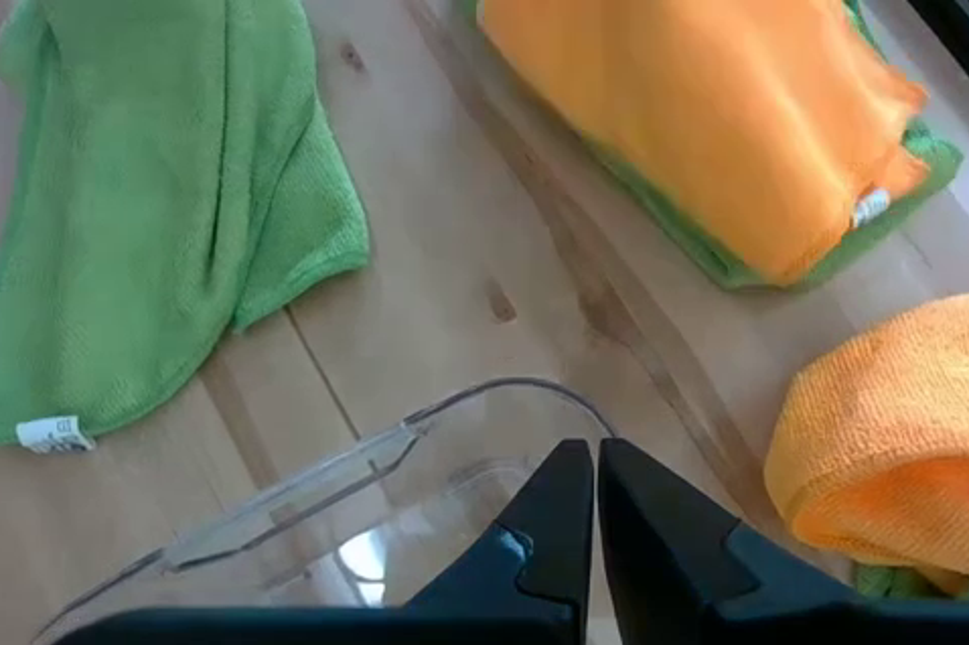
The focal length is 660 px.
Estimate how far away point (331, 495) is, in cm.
27.2
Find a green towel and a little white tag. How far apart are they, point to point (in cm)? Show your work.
Green towel: at (187, 213), depth ≈ 27.3 cm
Little white tag: at (47, 435), depth ≈ 25.3 cm
Difference in the image plane ≈ 10.0 cm
Depth difference = 27.3 − 25.3 = 2.0 cm
Distance = √(difference in the image plane² + depth difference²) = √(10.0² + 2.0²) = 10.2 cm
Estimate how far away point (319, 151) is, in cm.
29.5
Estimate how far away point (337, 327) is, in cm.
28.9
